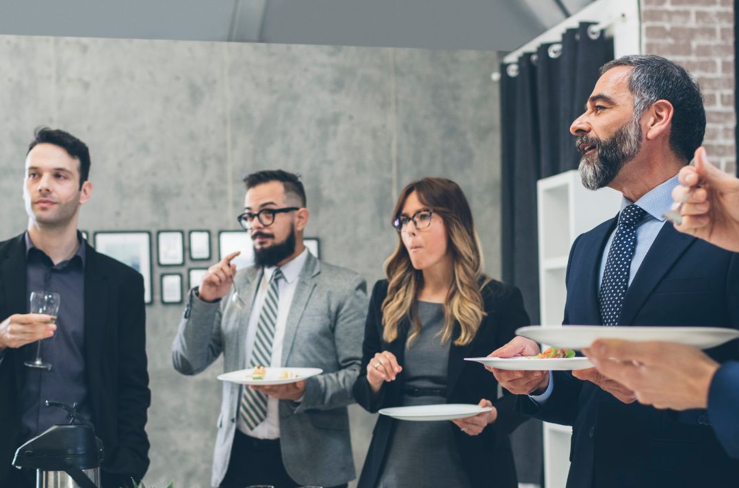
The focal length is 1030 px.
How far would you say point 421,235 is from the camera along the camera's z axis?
3.15m

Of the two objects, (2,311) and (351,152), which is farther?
(351,152)

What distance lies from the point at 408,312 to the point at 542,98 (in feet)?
10.1

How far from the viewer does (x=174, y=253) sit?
6.16 metres

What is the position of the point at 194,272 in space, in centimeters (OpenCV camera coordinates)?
(-105, 17, 616)

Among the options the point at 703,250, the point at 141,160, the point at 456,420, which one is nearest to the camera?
the point at 703,250

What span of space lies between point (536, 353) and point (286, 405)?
1134 mm

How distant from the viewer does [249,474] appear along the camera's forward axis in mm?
3282

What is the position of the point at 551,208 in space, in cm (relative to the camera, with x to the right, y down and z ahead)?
(96, -18, 544)

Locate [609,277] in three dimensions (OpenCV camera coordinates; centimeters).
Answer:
(49, 7, 213)

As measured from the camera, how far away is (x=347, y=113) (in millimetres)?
6500

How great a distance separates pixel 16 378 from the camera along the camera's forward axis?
290 centimetres

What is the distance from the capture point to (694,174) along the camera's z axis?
1590mm

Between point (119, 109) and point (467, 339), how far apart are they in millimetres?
3775

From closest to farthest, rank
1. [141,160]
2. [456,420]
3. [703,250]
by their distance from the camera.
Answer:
[703,250], [456,420], [141,160]

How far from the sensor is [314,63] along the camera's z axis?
6485 millimetres

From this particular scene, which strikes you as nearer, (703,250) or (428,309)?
(703,250)

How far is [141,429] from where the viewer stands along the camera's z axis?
119 inches

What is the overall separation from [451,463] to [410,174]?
3777 mm

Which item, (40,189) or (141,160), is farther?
(141,160)

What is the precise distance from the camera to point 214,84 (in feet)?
20.8

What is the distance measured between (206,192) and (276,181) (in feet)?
9.07

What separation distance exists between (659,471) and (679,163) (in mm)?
647
